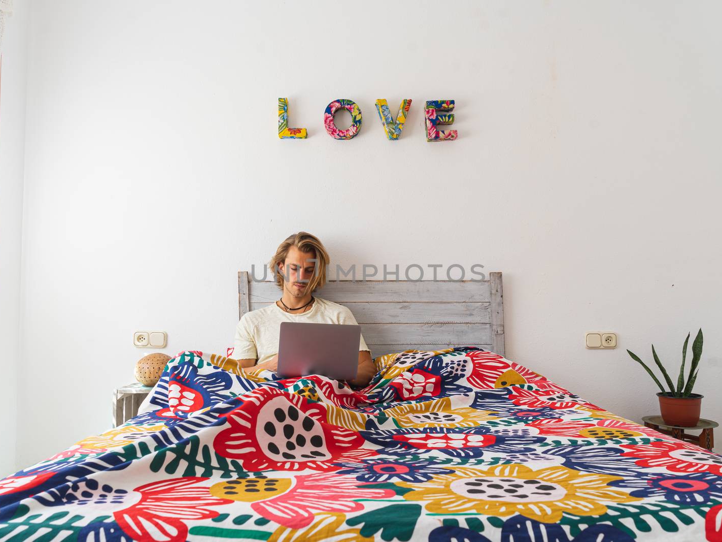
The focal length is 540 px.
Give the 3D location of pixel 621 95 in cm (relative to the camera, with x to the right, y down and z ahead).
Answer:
(132, -89, 270)

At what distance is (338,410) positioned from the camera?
4.69ft

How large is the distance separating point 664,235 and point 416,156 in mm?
1300

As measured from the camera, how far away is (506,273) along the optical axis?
2.65 metres

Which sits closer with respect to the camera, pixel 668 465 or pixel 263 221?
pixel 668 465

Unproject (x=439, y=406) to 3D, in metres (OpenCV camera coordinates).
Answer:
(0.28, 0.48, 1.89)

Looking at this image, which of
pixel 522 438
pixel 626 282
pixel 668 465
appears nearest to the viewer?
pixel 668 465

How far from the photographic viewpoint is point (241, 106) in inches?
107

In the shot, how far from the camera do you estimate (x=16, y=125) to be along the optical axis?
267 centimetres

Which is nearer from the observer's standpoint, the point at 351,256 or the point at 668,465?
the point at 668,465

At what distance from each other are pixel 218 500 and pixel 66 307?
2.13 m

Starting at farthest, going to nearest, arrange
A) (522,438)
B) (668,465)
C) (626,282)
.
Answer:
(626,282) → (522,438) → (668,465)

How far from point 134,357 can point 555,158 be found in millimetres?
2322

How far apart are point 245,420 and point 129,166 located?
1942 mm

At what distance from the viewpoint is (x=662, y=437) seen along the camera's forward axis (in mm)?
1461

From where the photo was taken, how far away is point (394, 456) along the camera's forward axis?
1278mm

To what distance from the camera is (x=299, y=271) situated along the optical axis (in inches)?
96.8

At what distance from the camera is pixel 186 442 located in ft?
3.65

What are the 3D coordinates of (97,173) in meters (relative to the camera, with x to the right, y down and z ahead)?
(-1.33, -0.49, 2.72)

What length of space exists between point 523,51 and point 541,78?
168 mm

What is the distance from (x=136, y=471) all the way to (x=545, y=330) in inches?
82.4

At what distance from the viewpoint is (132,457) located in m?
1.07
